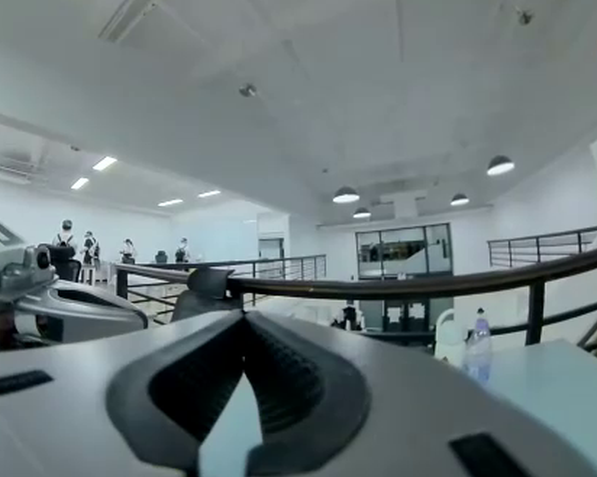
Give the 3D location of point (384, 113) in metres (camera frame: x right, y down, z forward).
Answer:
(1.689, -2.218, 3.632)

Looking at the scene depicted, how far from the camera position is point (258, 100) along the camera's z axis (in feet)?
9.743

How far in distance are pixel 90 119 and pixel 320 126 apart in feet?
12.115

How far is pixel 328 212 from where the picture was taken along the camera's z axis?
261.34 inches

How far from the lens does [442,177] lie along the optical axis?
20.031 feet

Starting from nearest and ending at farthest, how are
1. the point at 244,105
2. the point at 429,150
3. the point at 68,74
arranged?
1. the point at 68,74
2. the point at 244,105
3. the point at 429,150

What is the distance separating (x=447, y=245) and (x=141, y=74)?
8248mm

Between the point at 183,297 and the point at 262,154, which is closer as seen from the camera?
the point at 183,297

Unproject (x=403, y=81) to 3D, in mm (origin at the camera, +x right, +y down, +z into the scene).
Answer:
(1807, -2382, 2903)

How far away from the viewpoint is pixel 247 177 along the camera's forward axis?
352.2cm

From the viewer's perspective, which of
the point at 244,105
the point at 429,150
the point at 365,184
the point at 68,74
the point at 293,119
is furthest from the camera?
the point at 365,184

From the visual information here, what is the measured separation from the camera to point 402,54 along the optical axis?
2.396m

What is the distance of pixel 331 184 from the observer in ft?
20.905

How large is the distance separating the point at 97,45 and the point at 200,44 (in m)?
1.188

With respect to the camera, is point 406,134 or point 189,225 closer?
point 406,134

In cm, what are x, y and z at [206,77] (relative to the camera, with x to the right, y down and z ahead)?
(-116.3, -216.7, 225.7)

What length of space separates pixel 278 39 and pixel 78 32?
7.447 ft

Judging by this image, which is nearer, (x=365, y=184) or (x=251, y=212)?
(x=251, y=212)

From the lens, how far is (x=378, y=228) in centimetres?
673.4

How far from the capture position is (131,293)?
1.638 metres

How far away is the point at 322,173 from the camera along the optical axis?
5.642 meters

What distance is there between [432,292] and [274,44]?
291.4 cm

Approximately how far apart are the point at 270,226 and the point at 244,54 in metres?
4.040
